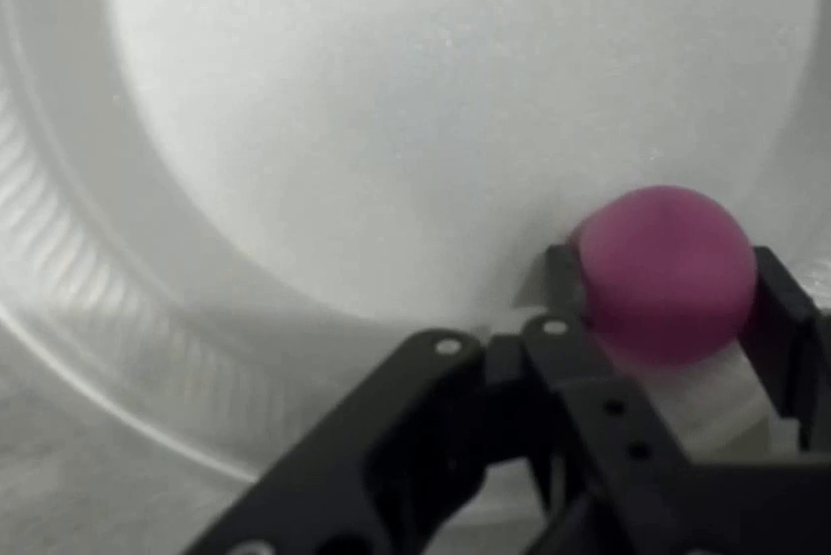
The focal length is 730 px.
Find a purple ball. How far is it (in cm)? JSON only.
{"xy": [664, 245], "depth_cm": 15.2}
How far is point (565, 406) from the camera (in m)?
0.10
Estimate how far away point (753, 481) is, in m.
0.09
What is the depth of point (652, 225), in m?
0.15
